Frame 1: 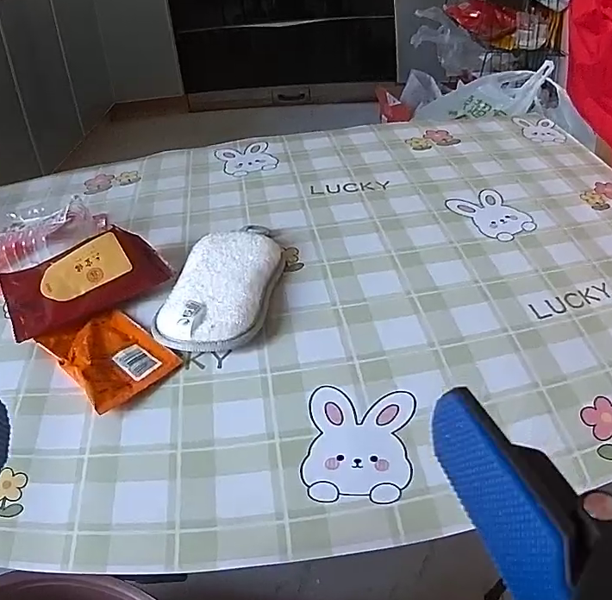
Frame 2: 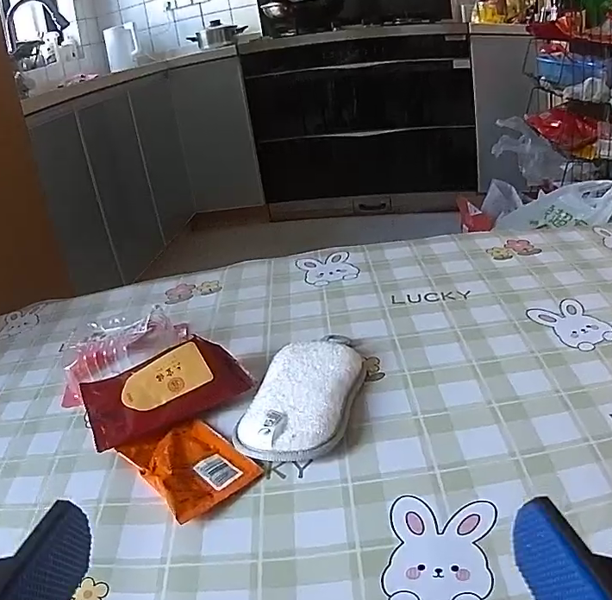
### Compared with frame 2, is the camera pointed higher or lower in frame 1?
lower

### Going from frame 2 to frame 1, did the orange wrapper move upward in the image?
yes

